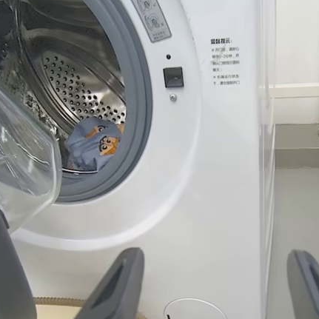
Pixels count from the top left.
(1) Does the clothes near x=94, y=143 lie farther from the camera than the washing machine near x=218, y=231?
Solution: Yes.
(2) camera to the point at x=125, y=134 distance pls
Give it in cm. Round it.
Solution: 46 cm.
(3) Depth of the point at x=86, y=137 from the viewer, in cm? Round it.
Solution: 64 cm.
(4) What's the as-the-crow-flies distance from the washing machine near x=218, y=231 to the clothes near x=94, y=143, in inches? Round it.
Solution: 11 in.
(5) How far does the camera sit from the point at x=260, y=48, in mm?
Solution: 377 mm.
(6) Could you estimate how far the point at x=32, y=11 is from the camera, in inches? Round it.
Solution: 28 in.
